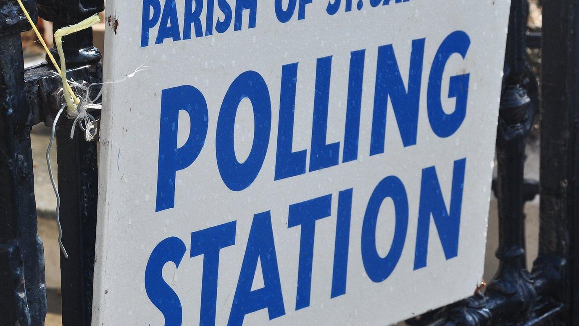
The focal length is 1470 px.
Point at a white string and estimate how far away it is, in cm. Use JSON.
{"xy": [53, 182], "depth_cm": 148.0}
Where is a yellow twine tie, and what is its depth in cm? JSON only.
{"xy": [56, 35], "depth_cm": 151.1}
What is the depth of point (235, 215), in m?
1.631
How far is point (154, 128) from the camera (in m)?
1.524
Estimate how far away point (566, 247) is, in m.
2.212
